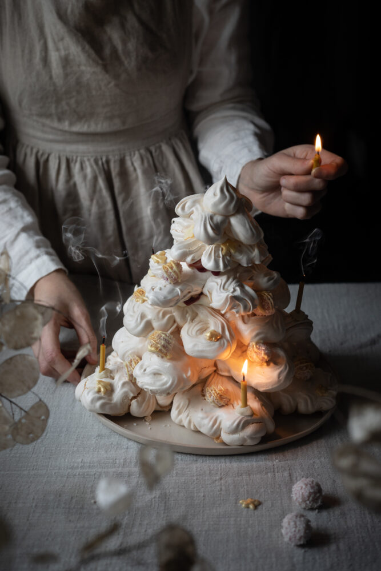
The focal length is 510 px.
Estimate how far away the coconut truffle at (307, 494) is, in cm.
68.7
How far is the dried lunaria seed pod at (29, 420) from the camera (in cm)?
52.5
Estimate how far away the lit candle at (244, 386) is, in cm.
75.0
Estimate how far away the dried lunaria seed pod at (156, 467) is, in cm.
45.4
